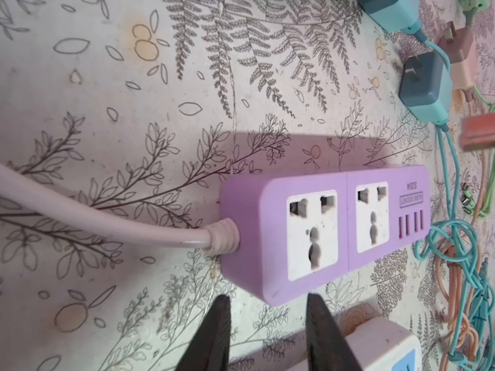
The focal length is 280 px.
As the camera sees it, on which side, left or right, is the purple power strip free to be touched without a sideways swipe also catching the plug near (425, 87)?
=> left
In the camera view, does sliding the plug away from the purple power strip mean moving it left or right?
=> right
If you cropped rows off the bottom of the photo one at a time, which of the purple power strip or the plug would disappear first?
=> the purple power strip
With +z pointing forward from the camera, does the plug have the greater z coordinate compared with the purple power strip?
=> yes
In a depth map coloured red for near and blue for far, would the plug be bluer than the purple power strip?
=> yes
